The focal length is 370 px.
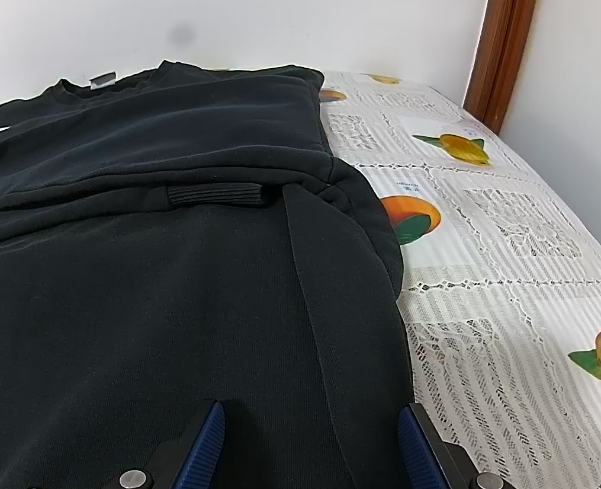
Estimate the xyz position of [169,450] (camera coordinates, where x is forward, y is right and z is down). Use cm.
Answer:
(7.6, -3.3, 4.9)

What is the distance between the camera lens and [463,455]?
0.073 m

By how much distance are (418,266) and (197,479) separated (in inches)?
5.88

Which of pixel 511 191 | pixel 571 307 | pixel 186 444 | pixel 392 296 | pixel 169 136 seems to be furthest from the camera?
pixel 511 191

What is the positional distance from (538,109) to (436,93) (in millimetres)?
155

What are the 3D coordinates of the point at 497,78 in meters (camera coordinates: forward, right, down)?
(0.479, 0.301, -0.278)

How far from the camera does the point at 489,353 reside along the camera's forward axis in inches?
5.70

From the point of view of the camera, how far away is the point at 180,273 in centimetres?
14.5

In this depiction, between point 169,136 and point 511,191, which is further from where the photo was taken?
point 511,191

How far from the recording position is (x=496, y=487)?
0.058 m

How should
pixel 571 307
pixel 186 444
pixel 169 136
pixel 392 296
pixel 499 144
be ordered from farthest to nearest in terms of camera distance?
1. pixel 499 144
2. pixel 169 136
3. pixel 571 307
4. pixel 392 296
5. pixel 186 444

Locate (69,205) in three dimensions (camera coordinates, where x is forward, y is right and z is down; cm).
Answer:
(18.1, -13.2, -2.9)

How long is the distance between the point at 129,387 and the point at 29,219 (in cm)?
13.9

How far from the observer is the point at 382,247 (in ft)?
0.560

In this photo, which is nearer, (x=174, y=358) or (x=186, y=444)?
(x=186, y=444)

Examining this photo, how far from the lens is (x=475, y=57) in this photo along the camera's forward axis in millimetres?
494

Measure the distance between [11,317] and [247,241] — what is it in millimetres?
117

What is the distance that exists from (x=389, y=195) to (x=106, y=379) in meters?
0.195

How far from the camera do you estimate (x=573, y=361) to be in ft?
0.468

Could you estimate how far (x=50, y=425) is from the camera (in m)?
0.092

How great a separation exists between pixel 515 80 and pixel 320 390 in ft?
1.876

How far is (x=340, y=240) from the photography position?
0.163 meters

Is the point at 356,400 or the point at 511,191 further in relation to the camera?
the point at 511,191
